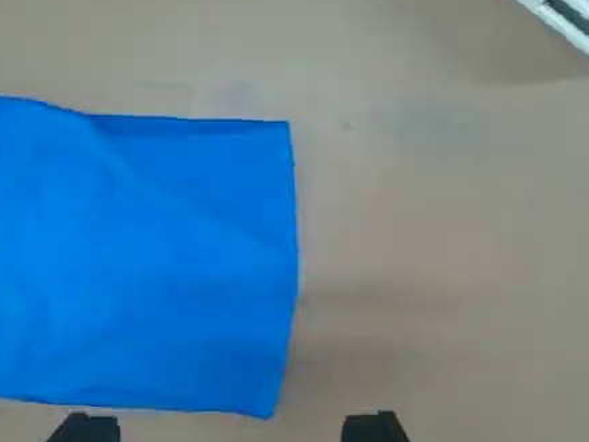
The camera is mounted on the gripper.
Find the distance between point <258, 87> and the camera. (Unit: cm) 59.5
What's the distance from my viewpoint to point <536, 53>? (Unit: cm) 60.9
What is the true 3D distance from point <91, 60> to point <33, 7>? (Unit: cm) 8.3
What is the depth value of point <470, 57>? (Unit: cm) 60.5
Estimate how far from the lens point <33, 7> is. (Unit: cm) 57.5
